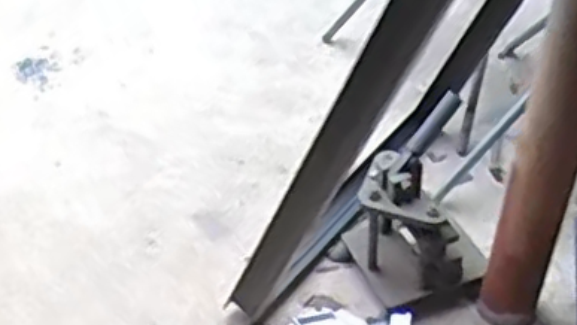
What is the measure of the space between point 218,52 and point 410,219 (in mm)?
1078

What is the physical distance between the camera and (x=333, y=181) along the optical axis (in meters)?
1.40

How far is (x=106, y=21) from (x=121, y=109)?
426mm

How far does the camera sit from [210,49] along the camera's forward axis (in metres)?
2.52

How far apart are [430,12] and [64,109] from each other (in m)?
1.40

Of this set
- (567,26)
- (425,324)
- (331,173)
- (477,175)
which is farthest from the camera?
(477,175)

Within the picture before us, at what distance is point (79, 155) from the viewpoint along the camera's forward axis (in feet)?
7.00

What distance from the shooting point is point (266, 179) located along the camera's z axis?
6.727 ft

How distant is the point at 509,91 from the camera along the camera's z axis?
7.671 feet

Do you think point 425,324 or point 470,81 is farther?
point 470,81

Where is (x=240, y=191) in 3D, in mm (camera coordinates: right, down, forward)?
(-111, 68, 2033)

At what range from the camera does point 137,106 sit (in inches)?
90.84

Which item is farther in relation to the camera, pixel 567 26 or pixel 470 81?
pixel 470 81

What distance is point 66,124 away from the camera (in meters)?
2.22

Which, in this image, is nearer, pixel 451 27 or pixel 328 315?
pixel 328 315

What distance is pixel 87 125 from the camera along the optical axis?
2229 millimetres

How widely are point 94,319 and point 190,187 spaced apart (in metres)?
0.44

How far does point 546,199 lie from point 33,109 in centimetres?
135.5

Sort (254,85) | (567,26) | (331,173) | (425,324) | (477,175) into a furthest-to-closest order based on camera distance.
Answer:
(254,85) → (477,175) → (425,324) → (331,173) → (567,26)

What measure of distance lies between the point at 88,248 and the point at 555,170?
0.99 metres

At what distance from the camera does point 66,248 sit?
189.8cm

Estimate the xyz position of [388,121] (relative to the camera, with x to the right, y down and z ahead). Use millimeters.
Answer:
(261, -107, 2292)

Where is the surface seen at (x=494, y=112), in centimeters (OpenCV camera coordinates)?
(53.2, -12.9, 227.3)
